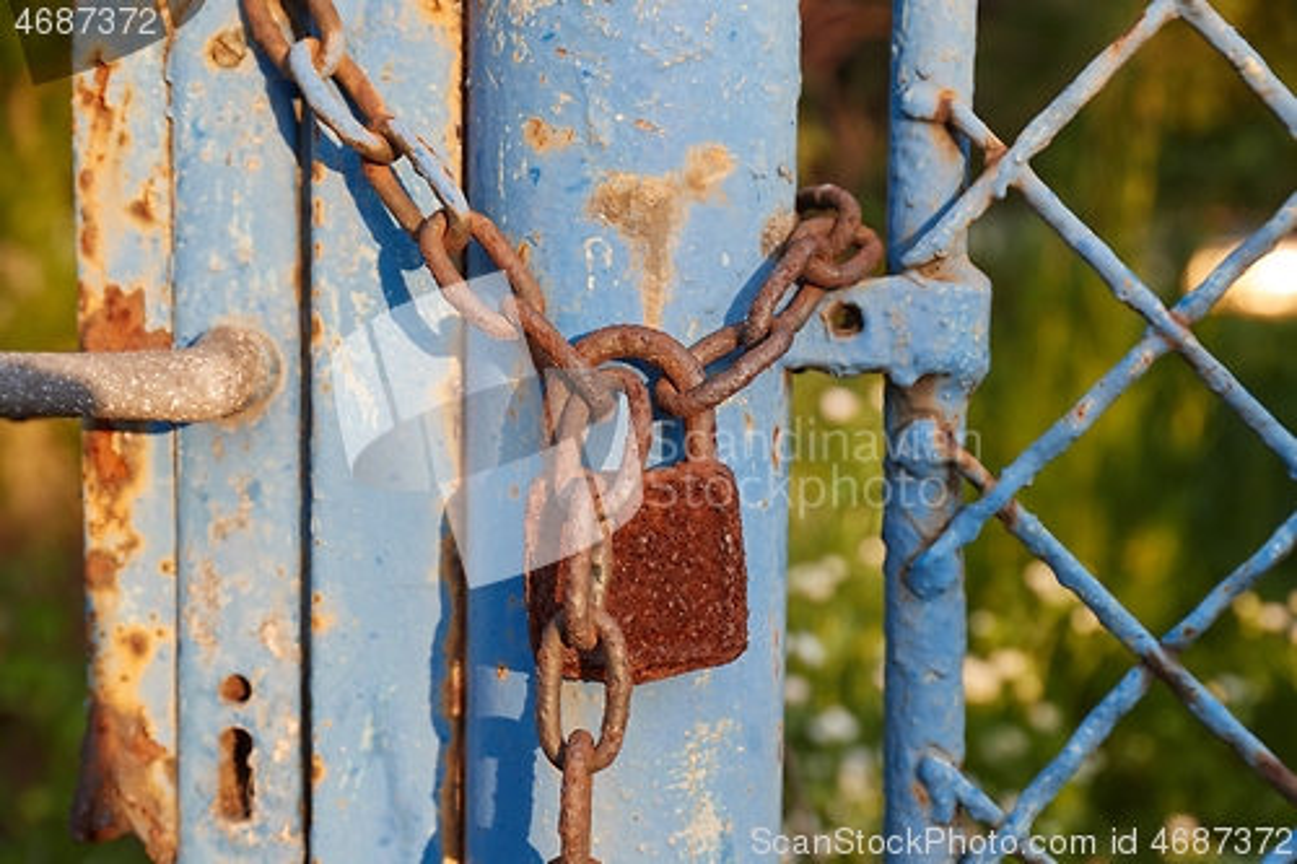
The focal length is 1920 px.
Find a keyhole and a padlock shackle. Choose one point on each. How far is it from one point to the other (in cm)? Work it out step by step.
Keyhole: at (234, 777), depth ≈ 48.9 cm
Padlock shackle: at (670, 369), depth ≈ 44.6 cm
Offset across the image ≈ 15.0 cm
Depth offset = 48.9 - 44.6 = 4.3 cm
Distance = √(offset across the image² + depth offset²) = √(15.0² + 4.3²) = 15.6 cm
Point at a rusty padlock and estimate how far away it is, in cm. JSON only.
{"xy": [657, 543], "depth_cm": 44.5}
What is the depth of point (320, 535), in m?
0.48
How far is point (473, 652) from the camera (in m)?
0.48
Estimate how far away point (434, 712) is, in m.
0.48
